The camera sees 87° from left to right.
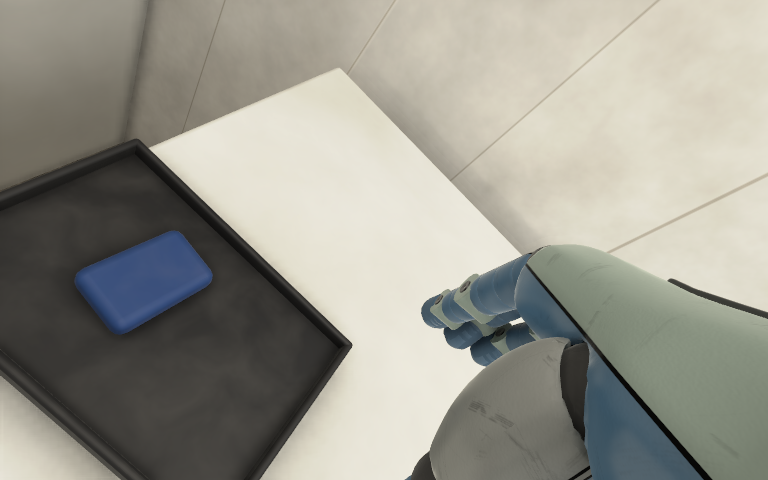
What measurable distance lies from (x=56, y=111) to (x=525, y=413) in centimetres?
127.9

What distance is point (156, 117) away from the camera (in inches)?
45.80

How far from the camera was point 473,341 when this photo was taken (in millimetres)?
178

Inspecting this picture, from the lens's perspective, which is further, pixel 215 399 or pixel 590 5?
pixel 590 5

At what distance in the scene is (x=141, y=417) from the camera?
0.308 meters

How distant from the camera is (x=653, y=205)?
695 mm

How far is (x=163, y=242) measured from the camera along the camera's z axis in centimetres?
35.6

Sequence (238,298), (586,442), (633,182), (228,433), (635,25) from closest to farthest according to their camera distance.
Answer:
(586,442) → (228,433) → (238,298) → (635,25) → (633,182)

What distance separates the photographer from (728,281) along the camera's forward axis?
0.706 metres

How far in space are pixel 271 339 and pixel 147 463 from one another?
0.437ft

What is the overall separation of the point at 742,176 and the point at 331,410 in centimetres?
68.2

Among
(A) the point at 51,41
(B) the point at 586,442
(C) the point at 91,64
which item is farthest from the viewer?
(C) the point at 91,64

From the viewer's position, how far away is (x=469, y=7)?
0.660 metres

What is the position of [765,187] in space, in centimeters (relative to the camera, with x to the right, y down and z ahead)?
(57.0, -7.8, 61.1)

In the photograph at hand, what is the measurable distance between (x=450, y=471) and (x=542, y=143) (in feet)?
2.395

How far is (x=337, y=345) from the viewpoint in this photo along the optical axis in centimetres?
42.7

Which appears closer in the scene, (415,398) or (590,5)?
(415,398)

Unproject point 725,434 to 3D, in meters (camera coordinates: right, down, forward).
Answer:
(0.038, 0.022, 0.046)

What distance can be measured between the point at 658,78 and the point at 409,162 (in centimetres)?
38.9

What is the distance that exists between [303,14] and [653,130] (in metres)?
0.655

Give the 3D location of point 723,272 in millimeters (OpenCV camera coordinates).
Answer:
(583, 56, 702)

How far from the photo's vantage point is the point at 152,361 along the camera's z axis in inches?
12.96

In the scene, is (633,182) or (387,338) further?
(633,182)
